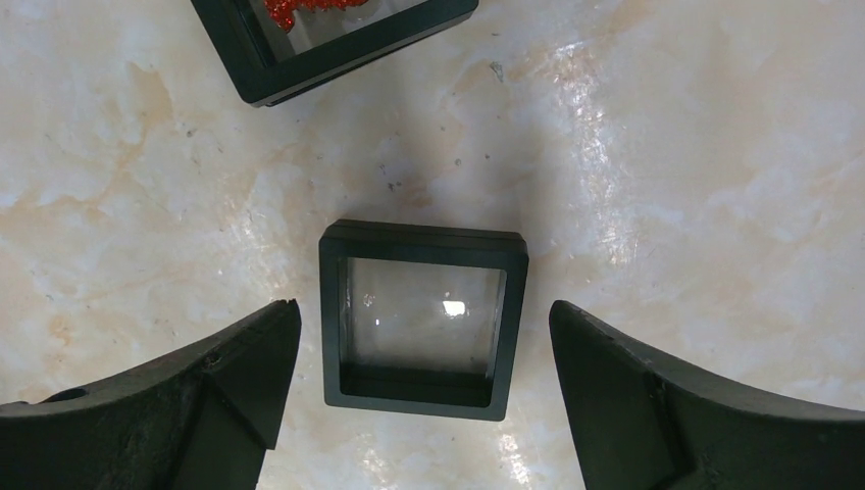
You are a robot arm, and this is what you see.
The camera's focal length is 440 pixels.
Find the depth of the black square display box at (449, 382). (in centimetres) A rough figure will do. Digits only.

18

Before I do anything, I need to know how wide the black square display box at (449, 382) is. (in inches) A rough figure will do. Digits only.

3

